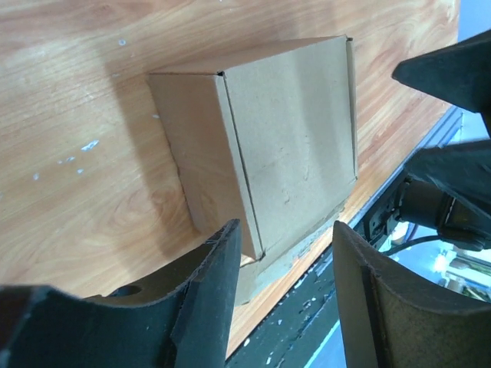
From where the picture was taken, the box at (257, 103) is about 6.3 inches away.
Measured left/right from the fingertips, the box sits 0.6 inches left.
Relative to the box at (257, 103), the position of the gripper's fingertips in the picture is lower.
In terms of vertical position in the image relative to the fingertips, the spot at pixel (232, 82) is further up.
